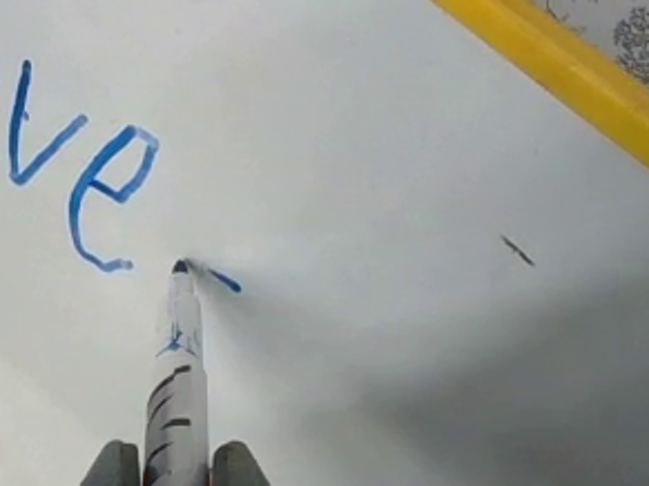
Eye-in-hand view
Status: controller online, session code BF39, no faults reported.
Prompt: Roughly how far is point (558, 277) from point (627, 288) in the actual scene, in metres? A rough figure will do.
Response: 0.01

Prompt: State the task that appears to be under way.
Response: Writing letters with a marker.

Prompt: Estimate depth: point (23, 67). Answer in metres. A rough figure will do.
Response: 0.20

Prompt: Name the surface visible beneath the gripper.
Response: It is a smooth white writing surface, like a whiteboard, with a yellow edge.

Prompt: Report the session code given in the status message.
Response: The session code is BF39.

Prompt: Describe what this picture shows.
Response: A gripper holds a white marker with dark stripes against a white surface that has blue handwritten strokes on it, with a yellow edge at the upper right.

